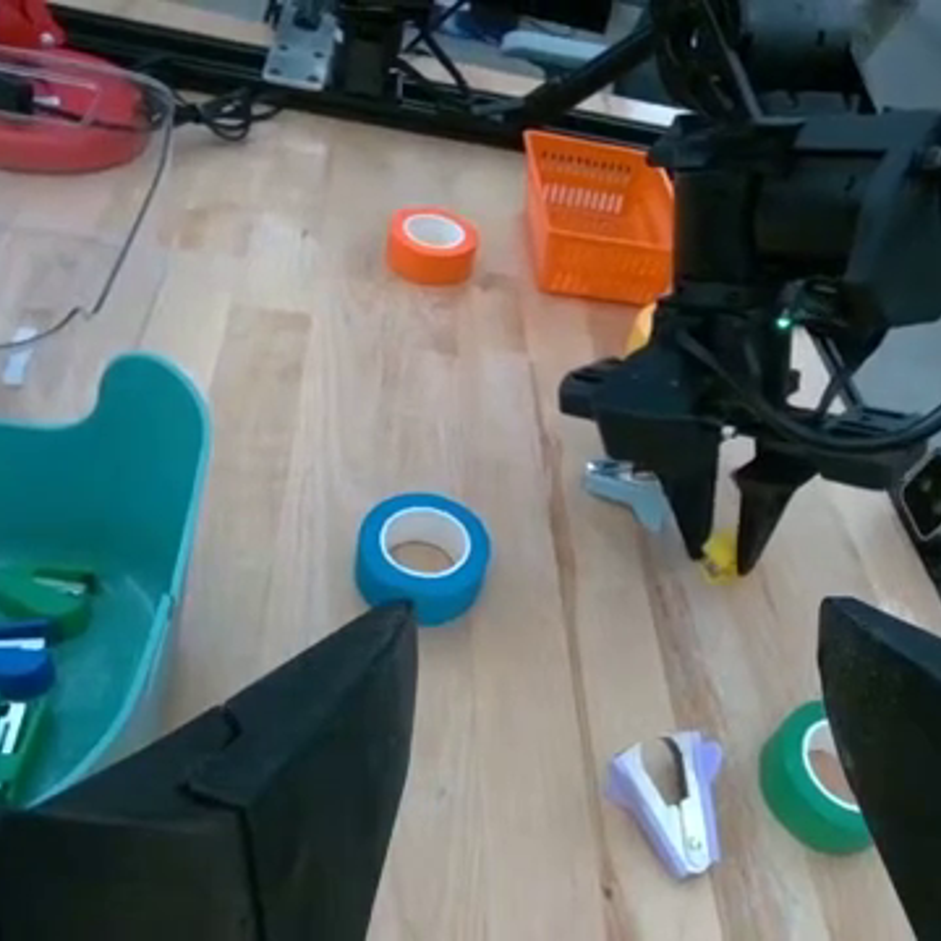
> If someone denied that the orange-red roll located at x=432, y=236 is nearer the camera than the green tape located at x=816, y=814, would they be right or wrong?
right
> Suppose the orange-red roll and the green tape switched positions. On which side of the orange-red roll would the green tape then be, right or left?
left
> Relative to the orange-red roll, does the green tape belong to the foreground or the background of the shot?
the foreground
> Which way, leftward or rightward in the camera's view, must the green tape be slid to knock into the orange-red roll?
leftward
